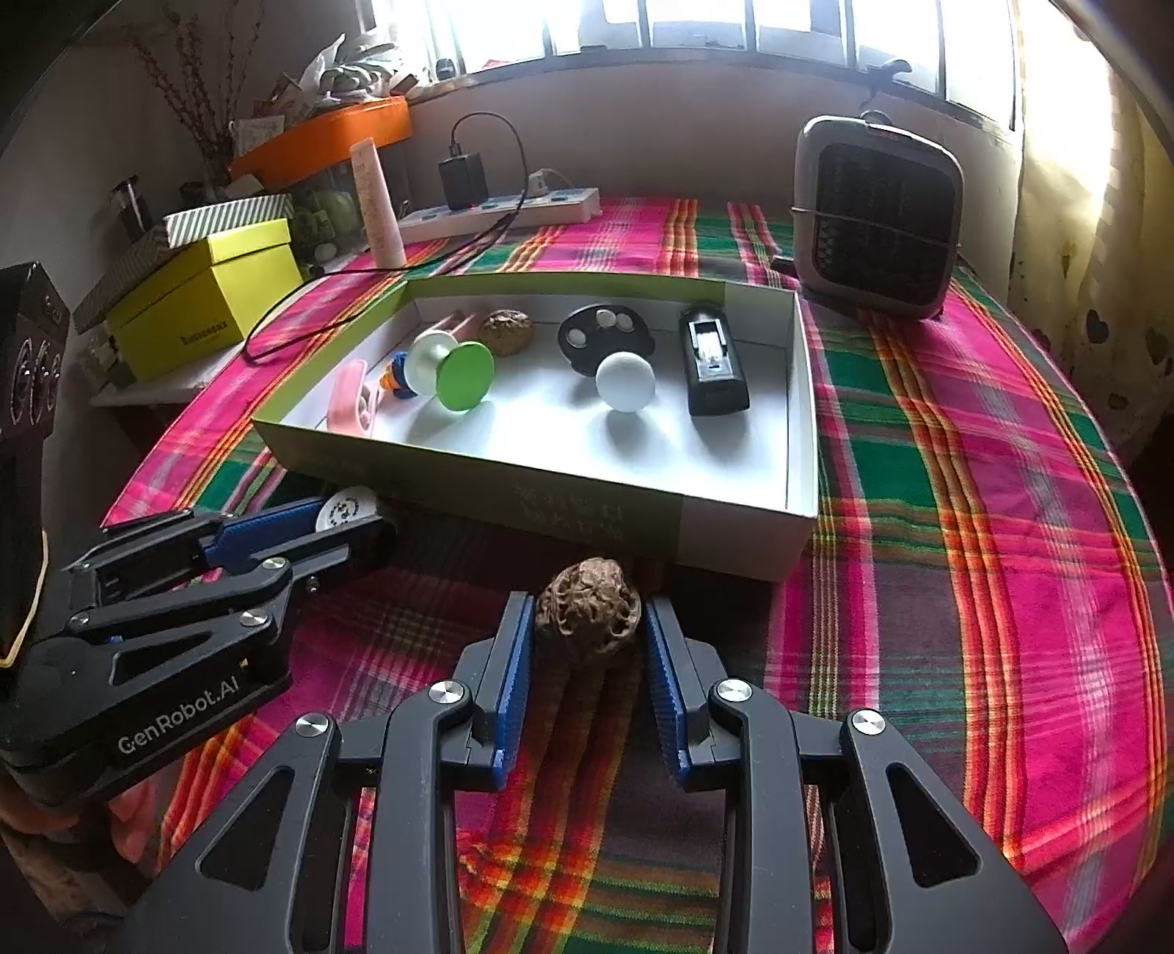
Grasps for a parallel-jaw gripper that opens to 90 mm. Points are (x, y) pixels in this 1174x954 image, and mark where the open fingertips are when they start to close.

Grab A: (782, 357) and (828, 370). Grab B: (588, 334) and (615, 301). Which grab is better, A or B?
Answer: B

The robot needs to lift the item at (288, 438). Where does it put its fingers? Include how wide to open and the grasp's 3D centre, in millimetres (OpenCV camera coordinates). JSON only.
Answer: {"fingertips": [[767, 417], [821, 433]], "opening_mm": 24, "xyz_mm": [86, -28, 169]}

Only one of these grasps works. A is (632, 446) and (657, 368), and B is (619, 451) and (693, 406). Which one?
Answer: A

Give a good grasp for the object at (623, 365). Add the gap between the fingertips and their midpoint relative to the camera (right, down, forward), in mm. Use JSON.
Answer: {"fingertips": [[582, 402], [671, 395]], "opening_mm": 39, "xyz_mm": [19, -41, 193]}

